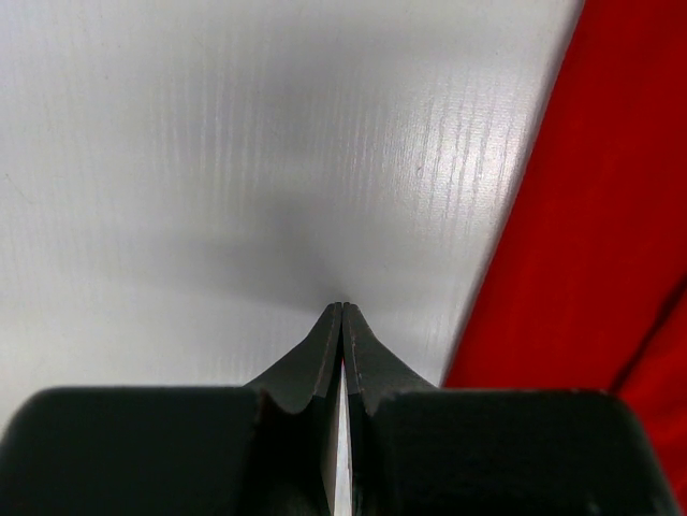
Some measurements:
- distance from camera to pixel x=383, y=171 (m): 0.138
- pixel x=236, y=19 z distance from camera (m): 0.129
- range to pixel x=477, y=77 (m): 0.128
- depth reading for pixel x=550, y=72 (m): 0.126
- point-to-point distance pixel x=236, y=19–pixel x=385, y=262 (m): 0.090
